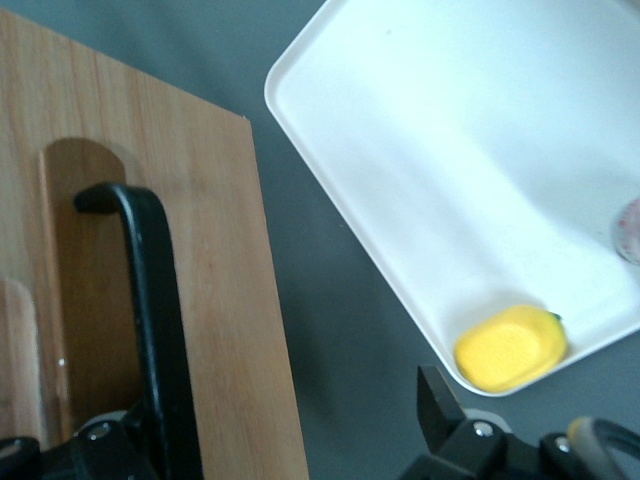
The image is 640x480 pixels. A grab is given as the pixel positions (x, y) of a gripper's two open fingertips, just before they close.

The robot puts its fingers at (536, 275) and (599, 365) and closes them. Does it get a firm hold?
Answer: No

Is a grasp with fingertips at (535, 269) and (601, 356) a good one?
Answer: No

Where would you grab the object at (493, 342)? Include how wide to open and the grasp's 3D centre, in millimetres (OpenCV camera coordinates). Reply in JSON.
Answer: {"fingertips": [[480, 303], [540, 385]], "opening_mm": 75, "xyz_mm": [148, 82, 306]}

